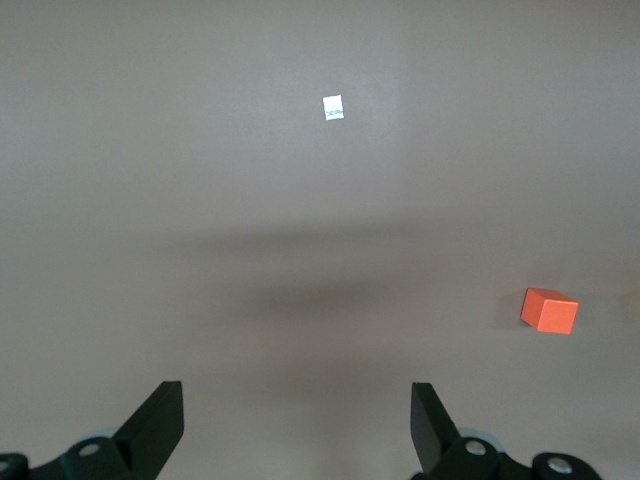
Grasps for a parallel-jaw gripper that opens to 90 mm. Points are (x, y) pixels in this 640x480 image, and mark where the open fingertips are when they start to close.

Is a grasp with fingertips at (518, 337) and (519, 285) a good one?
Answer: No

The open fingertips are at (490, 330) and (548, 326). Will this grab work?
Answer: No

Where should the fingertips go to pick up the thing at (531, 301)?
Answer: [[543, 336], [553, 279]]

